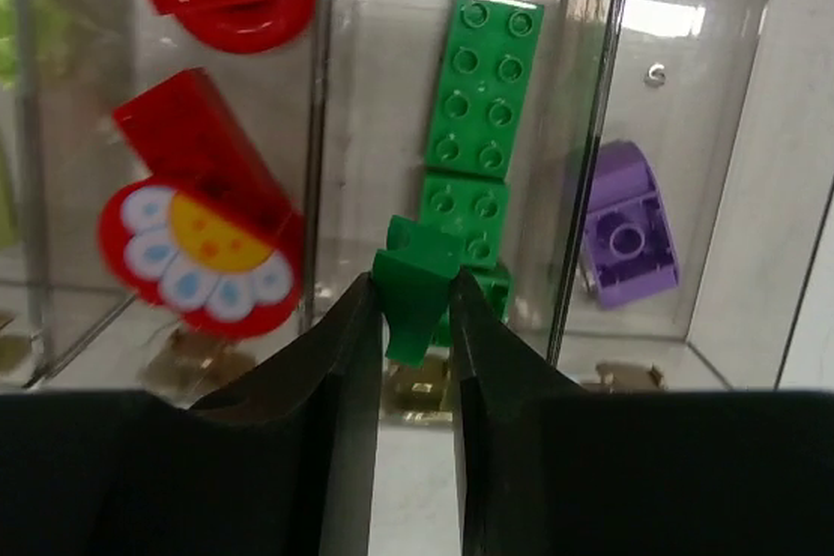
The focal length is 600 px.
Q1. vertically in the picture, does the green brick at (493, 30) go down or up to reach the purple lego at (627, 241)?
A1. Down

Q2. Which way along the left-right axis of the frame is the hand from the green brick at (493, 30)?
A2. Left

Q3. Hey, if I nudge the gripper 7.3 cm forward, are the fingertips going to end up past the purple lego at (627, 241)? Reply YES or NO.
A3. YES

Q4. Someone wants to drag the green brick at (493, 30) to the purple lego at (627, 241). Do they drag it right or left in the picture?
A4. Right

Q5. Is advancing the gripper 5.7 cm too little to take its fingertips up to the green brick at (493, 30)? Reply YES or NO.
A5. YES

